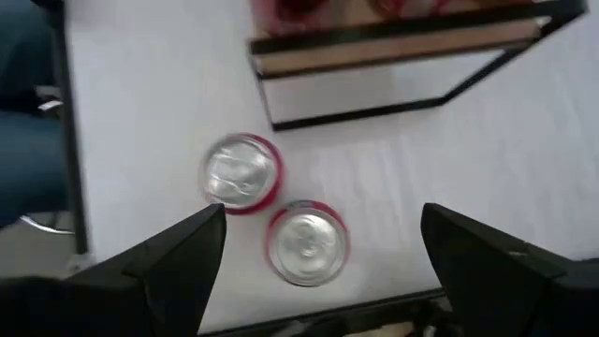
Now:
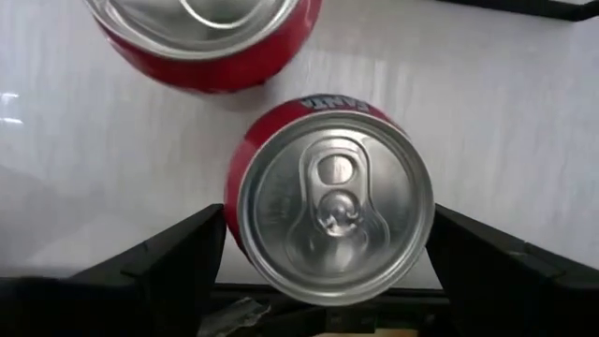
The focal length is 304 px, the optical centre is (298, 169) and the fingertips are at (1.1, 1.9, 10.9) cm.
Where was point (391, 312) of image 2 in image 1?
[384, 310]
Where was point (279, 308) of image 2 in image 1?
[315, 322]
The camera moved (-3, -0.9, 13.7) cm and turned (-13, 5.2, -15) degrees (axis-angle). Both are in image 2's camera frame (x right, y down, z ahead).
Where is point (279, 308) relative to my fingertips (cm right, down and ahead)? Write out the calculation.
Same point in image 1: (315, 322)
Lens distortion: small
Corrected for the turn = (315, 322) rotated by (13, -5.2, 15) degrees = (259, 240)
Shift in y = 240 − 308 = -68 px
Pixels from centre = 240 − 169 = 71 px
Depth = (focal length × move down − pixels from centre × move ahead) / shift = (304 × (-0.9) − 71 × 13.7) / (-68) = (-273.6 − 972.7) / (-68) = -1246.3 / (-68) = 18.3 cm
Right of the camera = (x − centre x) × depth / focal length = (279 − 298) × 18.3 / 304 = -1.1 cm
Down from the camera = (y − centre y) × depth / focal length = (308 − 169) × 18.3 / 304 = 8.4 cm
From the fingertips = (right, down, depth) − fingertips = (-1.1, 8.4, 18.3) − (1.1, 1.9, 10.9) = (-2.2, 6.5, 7.4) cm
Between the fingers? no
